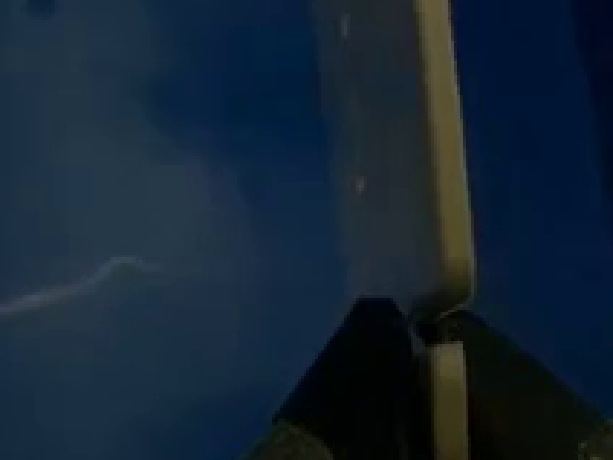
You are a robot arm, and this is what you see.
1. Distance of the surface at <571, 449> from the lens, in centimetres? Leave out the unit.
7
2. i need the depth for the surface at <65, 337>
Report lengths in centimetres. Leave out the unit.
38
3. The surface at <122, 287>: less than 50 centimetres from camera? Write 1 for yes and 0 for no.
1
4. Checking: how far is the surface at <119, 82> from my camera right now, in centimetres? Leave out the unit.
40
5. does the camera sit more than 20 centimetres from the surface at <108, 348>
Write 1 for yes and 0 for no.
1
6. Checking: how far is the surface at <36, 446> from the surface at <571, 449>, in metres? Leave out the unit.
0.34
